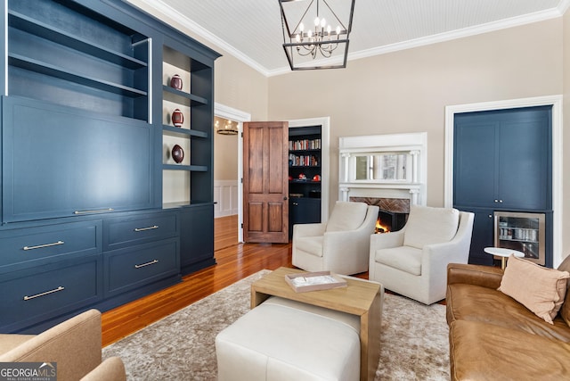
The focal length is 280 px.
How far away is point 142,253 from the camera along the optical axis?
2852 mm

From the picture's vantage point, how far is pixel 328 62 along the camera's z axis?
203 inches

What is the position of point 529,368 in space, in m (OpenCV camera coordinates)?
(0.97, 0.71, 1.13)

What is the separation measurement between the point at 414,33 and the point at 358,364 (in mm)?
4600

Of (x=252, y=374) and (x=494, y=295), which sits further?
(x=494, y=295)

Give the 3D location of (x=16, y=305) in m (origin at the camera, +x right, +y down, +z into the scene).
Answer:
(-1.90, 0.81, 2.00)

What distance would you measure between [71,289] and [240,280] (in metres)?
1.60

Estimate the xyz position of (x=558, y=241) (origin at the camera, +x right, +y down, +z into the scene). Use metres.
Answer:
(3.56, 0.66, 3.68)

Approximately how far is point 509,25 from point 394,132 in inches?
78.9

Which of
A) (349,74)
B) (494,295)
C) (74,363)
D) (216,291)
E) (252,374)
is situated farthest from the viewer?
(349,74)

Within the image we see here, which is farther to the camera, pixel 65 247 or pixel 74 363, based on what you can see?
pixel 65 247

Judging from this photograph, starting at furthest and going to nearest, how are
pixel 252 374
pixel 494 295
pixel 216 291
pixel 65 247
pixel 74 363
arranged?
pixel 216 291 > pixel 65 247 > pixel 494 295 > pixel 252 374 > pixel 74 363

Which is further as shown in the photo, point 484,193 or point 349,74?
point 349,74

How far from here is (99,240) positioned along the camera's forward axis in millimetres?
2488

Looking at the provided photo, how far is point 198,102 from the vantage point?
12.6 feet

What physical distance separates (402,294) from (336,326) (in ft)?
5.47

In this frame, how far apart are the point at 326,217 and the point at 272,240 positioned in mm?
1102

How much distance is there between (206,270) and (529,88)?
16.3ft

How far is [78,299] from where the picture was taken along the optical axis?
2.36m

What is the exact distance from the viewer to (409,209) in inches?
180

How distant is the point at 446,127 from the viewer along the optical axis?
14.2ft

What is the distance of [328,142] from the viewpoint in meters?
5.28

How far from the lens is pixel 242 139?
17.3 feet
